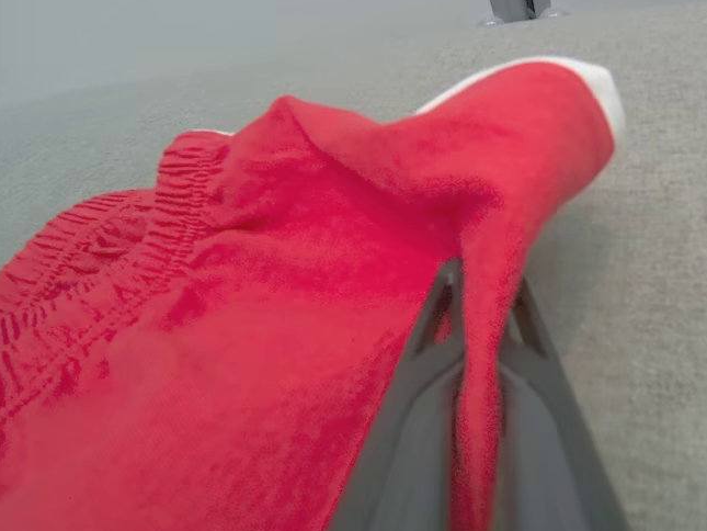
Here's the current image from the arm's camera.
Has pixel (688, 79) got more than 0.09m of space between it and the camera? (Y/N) Y
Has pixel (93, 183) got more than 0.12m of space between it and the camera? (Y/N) Y
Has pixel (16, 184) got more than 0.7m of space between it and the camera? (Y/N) N
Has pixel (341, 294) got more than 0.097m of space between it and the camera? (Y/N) Y
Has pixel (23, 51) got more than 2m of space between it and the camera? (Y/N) N
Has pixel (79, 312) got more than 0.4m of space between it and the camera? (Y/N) N
